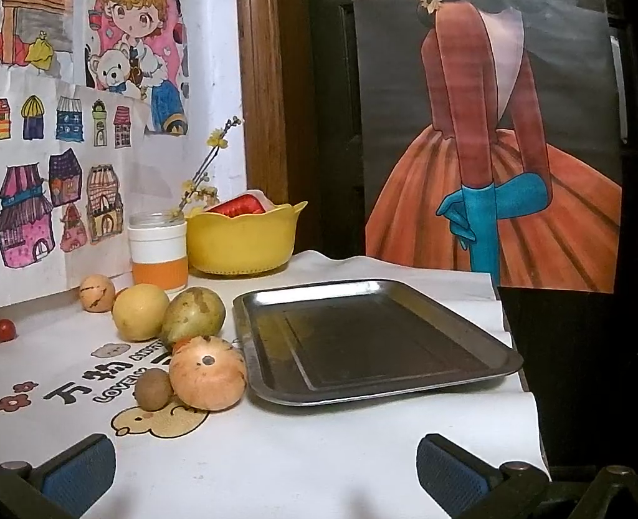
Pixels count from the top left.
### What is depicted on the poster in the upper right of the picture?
A figure in a full-skirted dress

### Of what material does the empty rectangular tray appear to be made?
It appears to be made of metal.

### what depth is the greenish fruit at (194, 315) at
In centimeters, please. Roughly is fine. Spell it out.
Thirty-nine centimetres.

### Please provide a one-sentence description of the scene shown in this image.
Several round fruits, a tray, a bowl and a jar rest on a white covering, with colourful artwork behind them and two gripper fingers at the lower edge.

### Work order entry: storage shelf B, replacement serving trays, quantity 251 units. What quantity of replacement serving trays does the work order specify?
The work order specifies 251 units.

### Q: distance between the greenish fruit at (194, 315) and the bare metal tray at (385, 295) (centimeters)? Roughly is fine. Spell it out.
Twenty-six centimetres.

